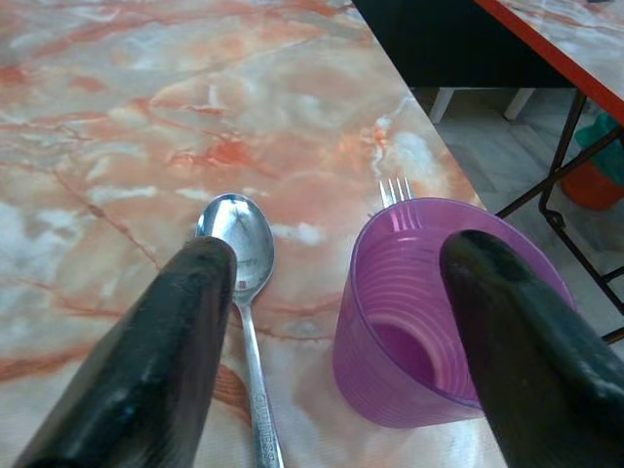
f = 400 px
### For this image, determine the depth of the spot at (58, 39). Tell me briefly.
About 13.1 in from the camera.

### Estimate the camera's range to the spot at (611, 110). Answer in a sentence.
It's roughly 16.6 in from the lens.

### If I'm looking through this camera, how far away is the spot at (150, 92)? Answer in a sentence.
Its depth is about 11.9 in.

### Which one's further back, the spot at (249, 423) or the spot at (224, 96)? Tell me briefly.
Probably the spot at (224, 96).

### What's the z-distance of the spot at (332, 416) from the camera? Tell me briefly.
6.8 in, roughly.

